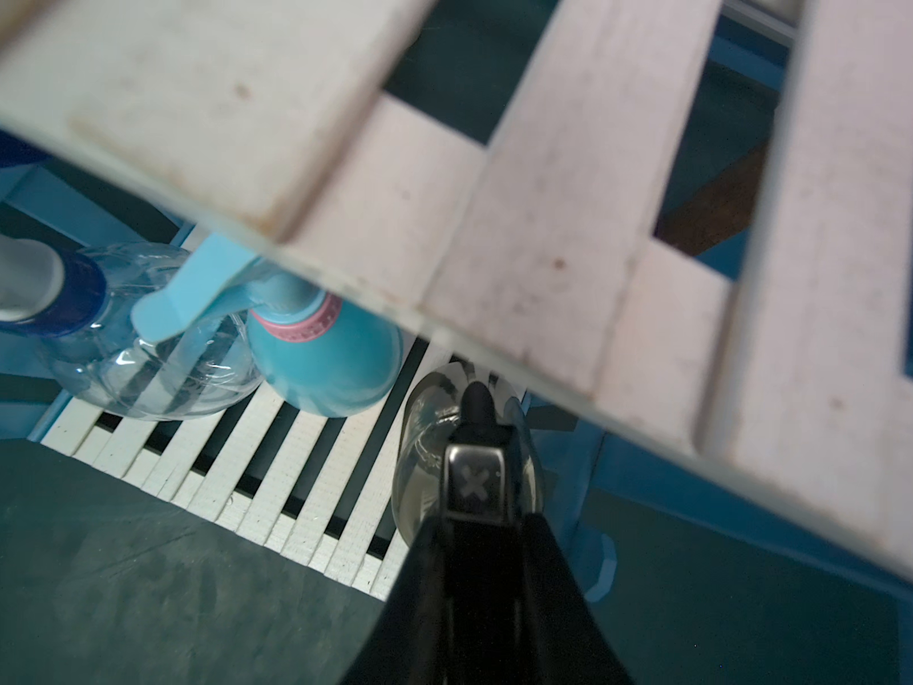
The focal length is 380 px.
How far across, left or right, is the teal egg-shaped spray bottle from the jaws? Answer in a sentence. The arm's lateral step to align the jaws with the teal egg-shaped spray bottle is 6.3 cm left.
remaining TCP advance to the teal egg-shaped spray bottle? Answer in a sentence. Projected onto the approach axis, the distance from the fingertips to the teal egg-shaped spray bottle comes to 8.0 cm.
